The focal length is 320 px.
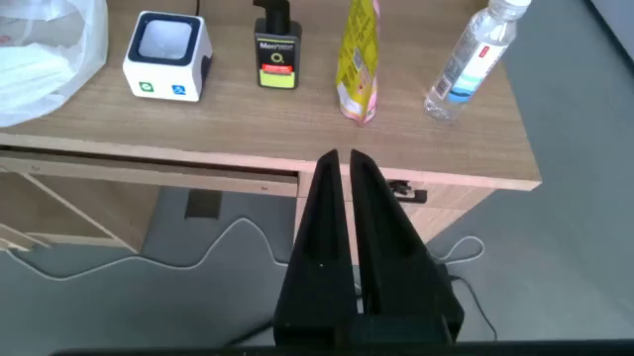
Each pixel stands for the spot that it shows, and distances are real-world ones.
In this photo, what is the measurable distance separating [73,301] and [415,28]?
1.14m

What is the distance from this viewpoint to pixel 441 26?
25.14 inches

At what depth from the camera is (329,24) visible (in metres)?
0.60

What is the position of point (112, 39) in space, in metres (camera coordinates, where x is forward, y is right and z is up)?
(0.506, -0.319, 0.217)

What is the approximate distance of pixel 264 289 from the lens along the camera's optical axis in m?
1.01

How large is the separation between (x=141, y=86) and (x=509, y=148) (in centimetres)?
56.5

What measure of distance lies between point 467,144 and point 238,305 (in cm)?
79.9

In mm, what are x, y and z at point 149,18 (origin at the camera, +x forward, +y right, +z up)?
(461, -237, 228)

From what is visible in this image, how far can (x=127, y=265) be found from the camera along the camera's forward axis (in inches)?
38.64

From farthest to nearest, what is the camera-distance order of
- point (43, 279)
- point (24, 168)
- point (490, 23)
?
point (43, 279), point (24, 168), point (490, 23)

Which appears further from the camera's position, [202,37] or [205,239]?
[205,239]

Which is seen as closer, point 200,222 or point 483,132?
point 483,132

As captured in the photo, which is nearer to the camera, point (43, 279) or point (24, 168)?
point (24, 168)

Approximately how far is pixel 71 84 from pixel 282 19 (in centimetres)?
31.1

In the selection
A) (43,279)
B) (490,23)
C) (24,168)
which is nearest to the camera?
(490,23)

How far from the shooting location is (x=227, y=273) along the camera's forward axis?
3.312 feet

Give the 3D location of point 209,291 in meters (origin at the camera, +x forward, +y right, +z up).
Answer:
(0.979, -0.319, -0.350)

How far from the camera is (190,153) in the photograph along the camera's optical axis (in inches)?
17.48

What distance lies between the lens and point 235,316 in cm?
96.3

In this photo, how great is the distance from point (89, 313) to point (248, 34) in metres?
0.90

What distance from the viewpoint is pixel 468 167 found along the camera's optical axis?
48.7 cm

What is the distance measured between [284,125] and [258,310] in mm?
708

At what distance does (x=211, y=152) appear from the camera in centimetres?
44.3
